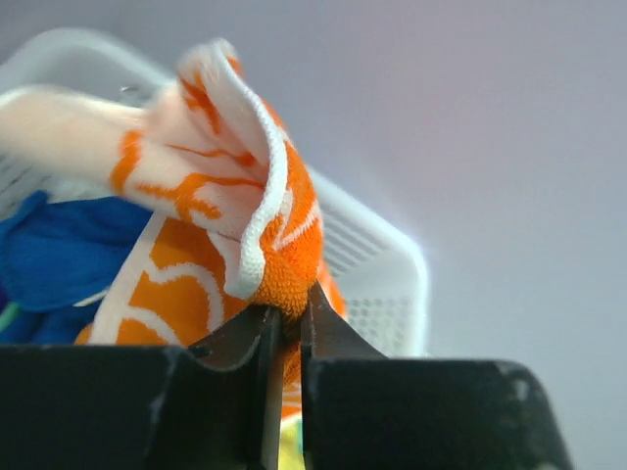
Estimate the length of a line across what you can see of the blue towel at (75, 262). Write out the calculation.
Physical span ≈ 8.4 cm
Endpoints: (75, 201), (75, 338)
Span in pixels = 338 - 201 = 137 px
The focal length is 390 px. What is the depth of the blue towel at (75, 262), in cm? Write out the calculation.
Distance = focal length × physical span / span in pixels = 390 × 8.4 / 137 = 23.9 cm
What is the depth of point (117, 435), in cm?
3.0
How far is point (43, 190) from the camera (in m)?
0.233
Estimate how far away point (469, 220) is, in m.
0.312
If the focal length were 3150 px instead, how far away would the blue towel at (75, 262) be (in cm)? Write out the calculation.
Distance = focal length × physical span / span in pixels = 3150 × 8.4 / 137 = 193.1 cm
